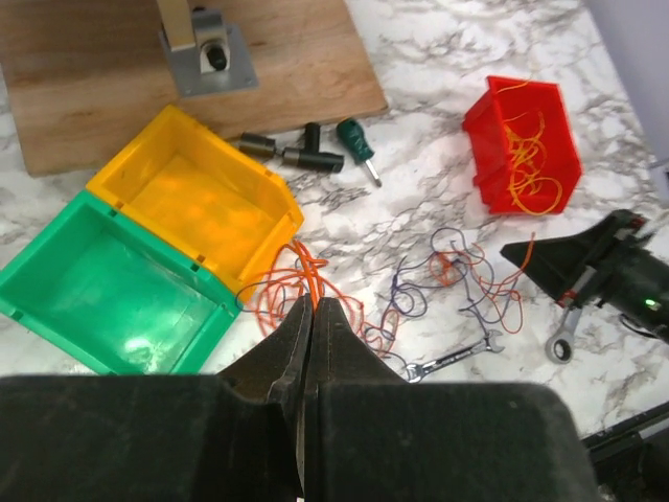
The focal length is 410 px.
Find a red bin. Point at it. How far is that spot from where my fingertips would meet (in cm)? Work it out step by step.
Where the fingertips would meet: pixel (319, 307), depth ≈ 14.9 cm
Red bin: pixel (528, 164), depth ≈ 61.2 cm
Forward = object depth − fingertip depth = 61.2 − 14.9 = 46.3 cm
Right of the fingertips ≈ 29.3 cm
Down from the fingertips ≈ -15.6 cm
Total distance = √(forward² + right² + down²) = √(46.3² + 29.3² + (-15.6)²) = 57.0 cm
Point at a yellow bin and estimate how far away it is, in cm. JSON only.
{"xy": [189, 187], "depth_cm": 47.3}
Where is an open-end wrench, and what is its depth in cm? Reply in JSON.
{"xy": [416, 371], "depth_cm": 48.8}
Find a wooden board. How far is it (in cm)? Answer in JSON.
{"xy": [89, 78], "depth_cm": 46.3}
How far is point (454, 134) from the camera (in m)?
0.604
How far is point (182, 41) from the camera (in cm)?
44.7
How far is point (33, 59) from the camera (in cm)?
45.3
